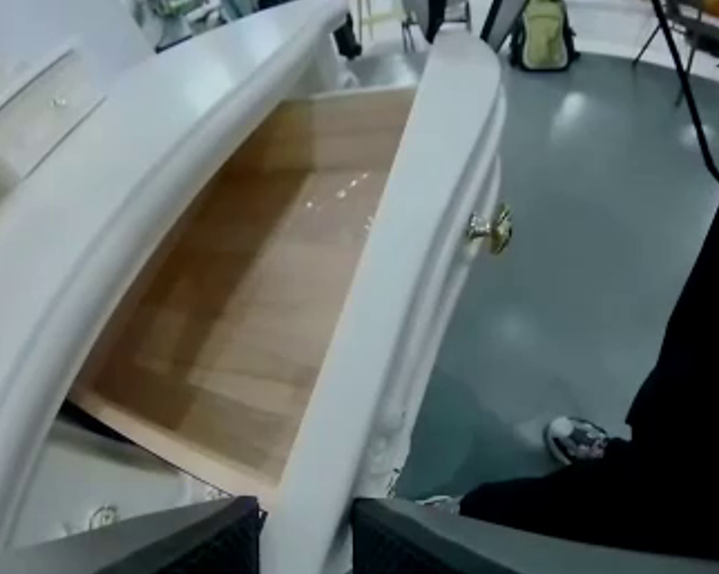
(1) What is the distance between the camera and the spot at pixel (36, 476)? Use centimeters. Answer in a sentence.
Solution: I'd say 10.3 centimetres.
(2) From the spot at pixel (420, 555), how far is the spot at pixel (307, 534)? Use centimeters. Tell me briefly.
Solution: 4.3 centimetres or so.
(3) Of the spot at pixel (307, 534) and the spot at pixel (331, 271), which one is farther from the camera? Answer in a sentence.
Solution: The spot at pixel (331, 271) is farther.
(4) Looking at this photo, what's the depth of the spot at pixel (304, 329)? Use centimeters. Tell me briefly.
Solution: 24.1 centimetres or so.
(5) State how much farther from the camera the spot at pixel (592, 333) is than the spot at pixel (420, 541). Use centimeters. Answer in a sentence.
Solution: The spot at pixel (592, 333) is 77.8 centimetres farther back.
